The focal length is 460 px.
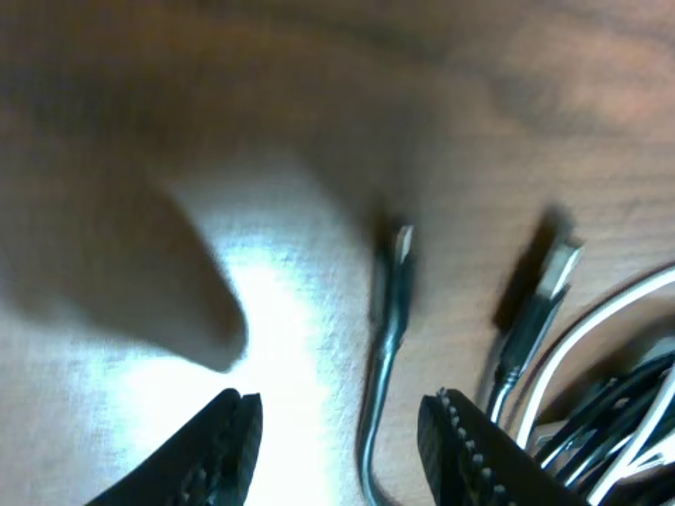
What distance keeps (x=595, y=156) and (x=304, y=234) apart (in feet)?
0.222

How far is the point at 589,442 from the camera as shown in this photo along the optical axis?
0.138m

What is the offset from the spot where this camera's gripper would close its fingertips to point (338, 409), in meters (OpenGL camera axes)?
(0.000, -0.007, -0.022)

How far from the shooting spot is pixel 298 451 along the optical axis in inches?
4.77

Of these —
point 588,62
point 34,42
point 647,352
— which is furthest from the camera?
point 647,352

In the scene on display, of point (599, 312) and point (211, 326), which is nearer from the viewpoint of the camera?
point (211, 326)

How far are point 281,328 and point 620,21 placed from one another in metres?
0.092

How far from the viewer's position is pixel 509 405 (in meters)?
0.136

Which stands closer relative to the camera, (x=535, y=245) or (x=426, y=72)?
(x=426, y=72)

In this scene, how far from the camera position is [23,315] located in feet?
0.272

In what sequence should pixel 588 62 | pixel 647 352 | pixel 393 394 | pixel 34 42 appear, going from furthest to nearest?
1. pixel 647 352
2. pixel 393 394
3. pixel 588 62
4. pixel 34 42

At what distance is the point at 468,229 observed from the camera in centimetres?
10.1

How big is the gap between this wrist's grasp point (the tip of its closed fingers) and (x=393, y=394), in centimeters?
2.9

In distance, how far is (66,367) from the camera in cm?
9.0

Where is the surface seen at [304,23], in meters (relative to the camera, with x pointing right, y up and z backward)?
(-0.005, 0.037, -0.073)

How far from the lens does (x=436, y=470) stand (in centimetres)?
9.0

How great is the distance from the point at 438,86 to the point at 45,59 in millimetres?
63

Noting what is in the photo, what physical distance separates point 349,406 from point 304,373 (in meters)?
0.019

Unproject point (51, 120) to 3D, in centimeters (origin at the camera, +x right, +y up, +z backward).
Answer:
(-4.4, 2.0, -7.0)

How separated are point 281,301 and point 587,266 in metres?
0.080

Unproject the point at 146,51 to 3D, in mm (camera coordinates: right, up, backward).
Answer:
(-29, 30, -69)

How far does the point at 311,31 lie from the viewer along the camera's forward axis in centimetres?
7.4

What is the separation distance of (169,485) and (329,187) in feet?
0.181

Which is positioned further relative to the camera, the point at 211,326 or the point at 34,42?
the point at 211,326

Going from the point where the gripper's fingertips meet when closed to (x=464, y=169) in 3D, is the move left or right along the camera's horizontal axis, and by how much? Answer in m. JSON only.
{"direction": "right", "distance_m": 0.026}

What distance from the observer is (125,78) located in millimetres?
70

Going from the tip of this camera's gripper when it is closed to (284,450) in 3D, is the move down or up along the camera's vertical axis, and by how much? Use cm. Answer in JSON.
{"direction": "down", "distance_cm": 1.8}
